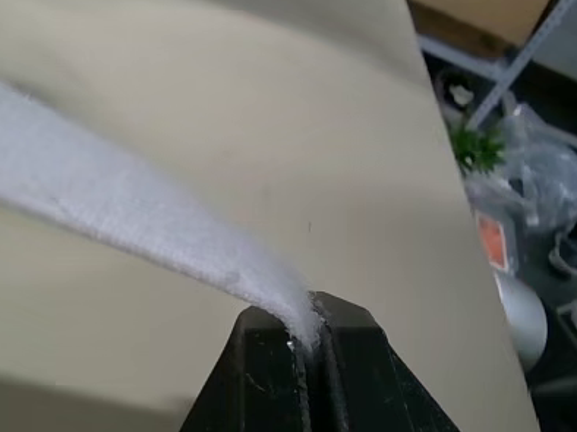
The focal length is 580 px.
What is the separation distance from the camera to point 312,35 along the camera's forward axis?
23.0 centimetres

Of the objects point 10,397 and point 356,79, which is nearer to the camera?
point 10,397

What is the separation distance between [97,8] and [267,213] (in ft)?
0.301

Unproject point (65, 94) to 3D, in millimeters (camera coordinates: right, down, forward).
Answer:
(-61, -33, 155)

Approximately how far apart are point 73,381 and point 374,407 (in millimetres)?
58

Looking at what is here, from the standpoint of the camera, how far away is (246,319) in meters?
0.077

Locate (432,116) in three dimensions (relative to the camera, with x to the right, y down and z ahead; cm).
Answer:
(5.5, -3.8, 22.9)

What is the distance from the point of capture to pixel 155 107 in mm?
166

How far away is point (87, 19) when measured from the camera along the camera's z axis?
0.180 metres

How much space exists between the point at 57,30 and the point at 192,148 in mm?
57

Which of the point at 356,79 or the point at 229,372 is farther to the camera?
the point at 356,79

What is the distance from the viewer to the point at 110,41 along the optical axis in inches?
6.98

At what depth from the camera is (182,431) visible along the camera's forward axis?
6.5cm

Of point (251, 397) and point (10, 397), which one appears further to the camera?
point (10, 397)

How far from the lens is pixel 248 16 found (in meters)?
0.219

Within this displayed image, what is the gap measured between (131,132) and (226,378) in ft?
0.333

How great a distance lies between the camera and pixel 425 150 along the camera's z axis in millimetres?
210
